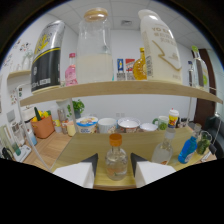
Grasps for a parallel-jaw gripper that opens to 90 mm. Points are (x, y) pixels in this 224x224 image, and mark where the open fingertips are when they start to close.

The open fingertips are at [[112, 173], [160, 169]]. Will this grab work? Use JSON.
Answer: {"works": false, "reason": "misses"}

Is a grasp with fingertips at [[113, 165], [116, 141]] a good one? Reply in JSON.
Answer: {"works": true}

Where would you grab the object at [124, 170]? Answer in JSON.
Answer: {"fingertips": [[95, 159], [134, 146]]}

